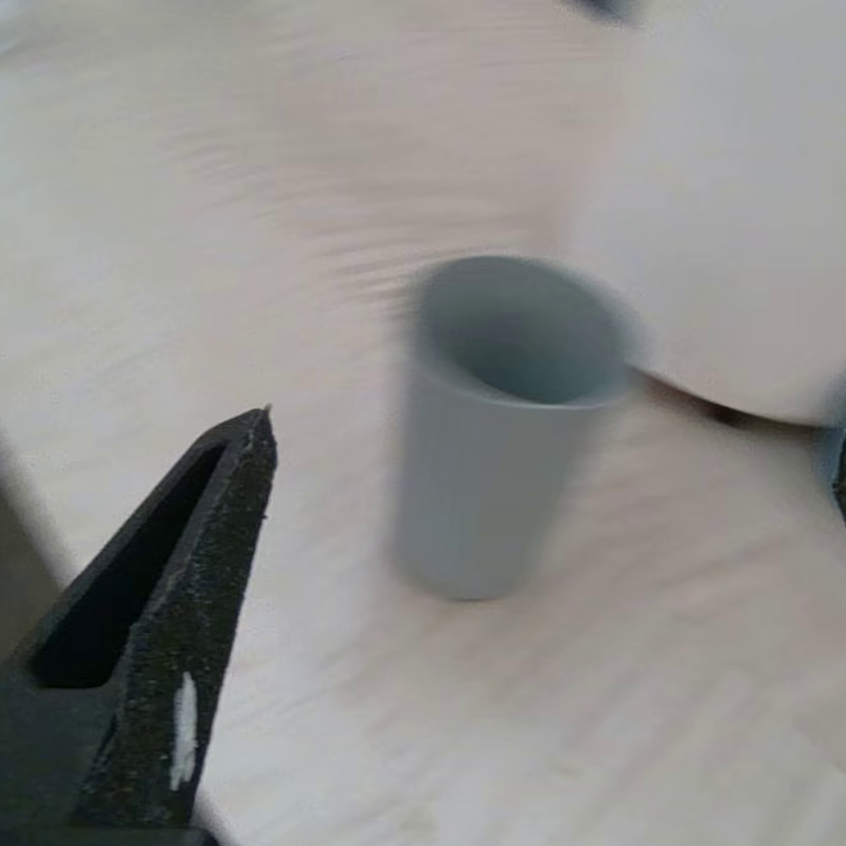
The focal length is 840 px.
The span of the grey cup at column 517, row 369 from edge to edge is 0.06 m.
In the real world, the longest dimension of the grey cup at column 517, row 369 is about 0.13 m.
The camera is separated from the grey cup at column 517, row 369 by 0.32 m.
